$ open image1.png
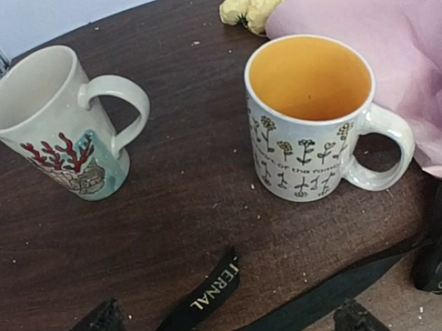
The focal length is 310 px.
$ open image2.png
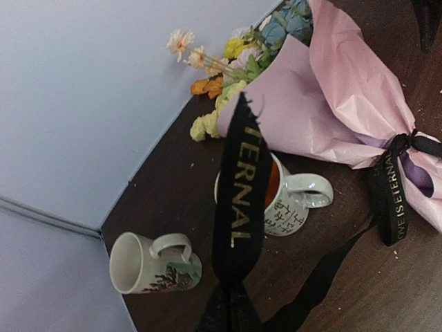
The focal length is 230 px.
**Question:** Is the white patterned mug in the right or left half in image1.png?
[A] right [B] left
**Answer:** [A]

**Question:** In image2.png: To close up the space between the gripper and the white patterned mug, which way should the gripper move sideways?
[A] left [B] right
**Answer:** [A]

